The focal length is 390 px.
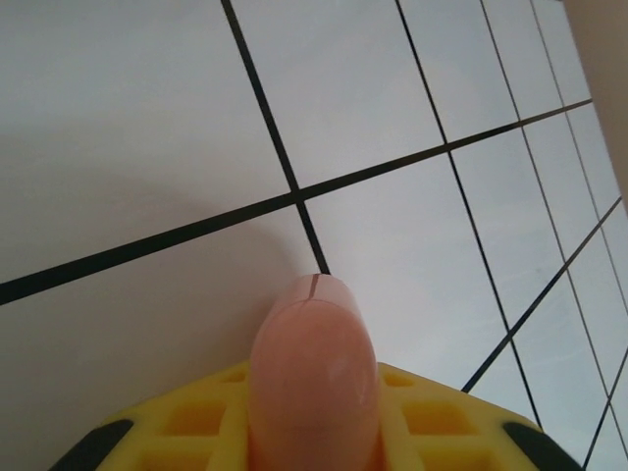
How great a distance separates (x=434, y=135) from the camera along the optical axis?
182 mm

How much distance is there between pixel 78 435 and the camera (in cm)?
7.9

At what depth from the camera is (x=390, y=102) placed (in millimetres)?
165

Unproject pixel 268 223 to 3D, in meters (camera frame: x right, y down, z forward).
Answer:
(-0.013, -0.004, 0.116)

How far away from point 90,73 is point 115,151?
20 millimetres

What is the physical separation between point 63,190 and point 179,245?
28mm

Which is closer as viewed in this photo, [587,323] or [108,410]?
[108,410]

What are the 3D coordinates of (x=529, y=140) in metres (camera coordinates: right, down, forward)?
(0.144, -0.064, 0.256)

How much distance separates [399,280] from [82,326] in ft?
0.35

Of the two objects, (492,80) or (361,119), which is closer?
(361,119)

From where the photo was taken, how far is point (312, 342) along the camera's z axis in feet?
0.21

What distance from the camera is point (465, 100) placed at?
20.8 cm

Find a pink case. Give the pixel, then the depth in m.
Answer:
[314, 382], 0.060 m

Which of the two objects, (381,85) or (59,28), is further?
(381,85)

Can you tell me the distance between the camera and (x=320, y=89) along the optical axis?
14.0 centimetres

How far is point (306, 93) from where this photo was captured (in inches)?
5.33

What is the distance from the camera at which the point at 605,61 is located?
414 mm

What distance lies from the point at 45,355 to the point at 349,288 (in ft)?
0.28
